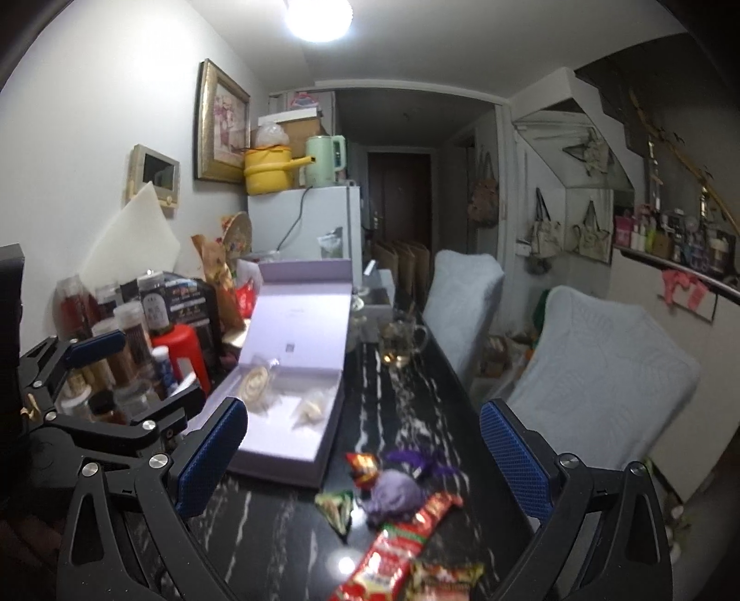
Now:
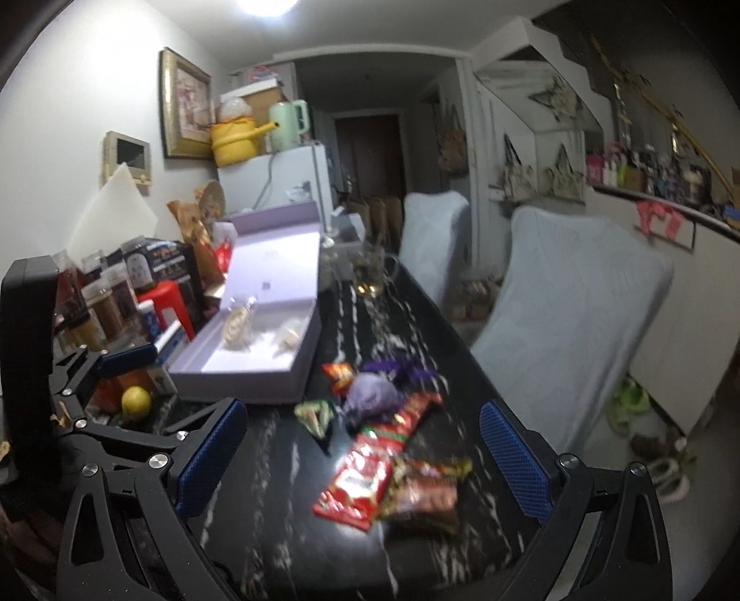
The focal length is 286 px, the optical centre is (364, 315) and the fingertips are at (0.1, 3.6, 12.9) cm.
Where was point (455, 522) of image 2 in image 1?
out of view
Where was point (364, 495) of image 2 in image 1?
[381, 591]
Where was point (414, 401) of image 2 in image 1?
[435, 502]
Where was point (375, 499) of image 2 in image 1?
[391, 596]
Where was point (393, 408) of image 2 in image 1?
[415, 508]
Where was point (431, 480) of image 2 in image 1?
[446, 586]
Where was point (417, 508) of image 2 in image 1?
out of view
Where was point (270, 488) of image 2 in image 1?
[287, 574]
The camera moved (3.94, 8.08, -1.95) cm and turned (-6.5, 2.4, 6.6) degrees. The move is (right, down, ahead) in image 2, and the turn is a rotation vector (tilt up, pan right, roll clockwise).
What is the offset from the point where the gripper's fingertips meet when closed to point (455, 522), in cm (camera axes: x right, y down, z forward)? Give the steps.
Match in image 1: out of view, so can't triangulate
Depth by eye ≈ 18.6 cm
Right of the camera ≈ 7.7 cm
Down from the camera ≈ 17.6 cm
From the fingertips = (right, down, depth) − fingertips = (7.7, 17.6, 18.6) − (0.1, 3.6, 12.9) = (7.6, 14.0, 5.7) cm
Between the fingers? no
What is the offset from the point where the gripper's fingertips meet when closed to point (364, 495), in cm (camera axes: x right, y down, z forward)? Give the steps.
Match in image 1: (381, 591)
Lens distortion: too large to triangulate
Depth by eye ≈ 23.8 cm
Right of the camera ≈ 0.1 cm
Down from the camera ≈ 17.5 cm
From the fingertips = (right, down, depth) − fingertips = (0.1, 17.5, 23.8) − (0.1, 3.6, 12.9) = (0.0, 13.9, 10.9) cm
Between the fingers? no
